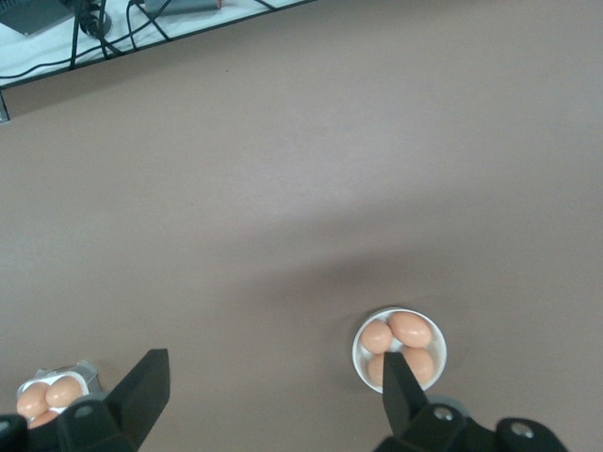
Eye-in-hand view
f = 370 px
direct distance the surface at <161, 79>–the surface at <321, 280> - 35.9 cm
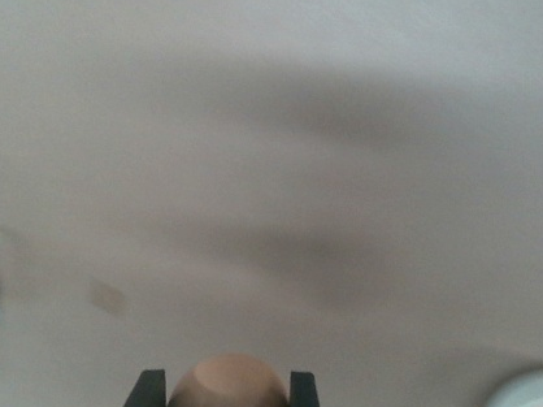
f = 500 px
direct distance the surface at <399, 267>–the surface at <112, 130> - 22.0 cm
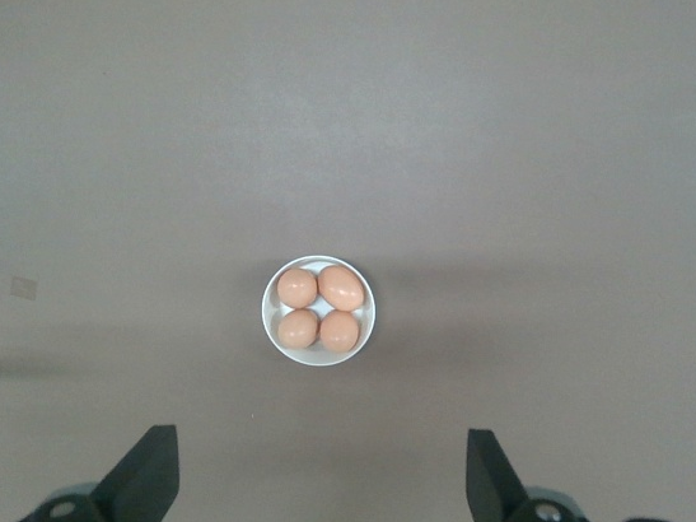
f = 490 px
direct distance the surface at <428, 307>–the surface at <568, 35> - 33.1 cm
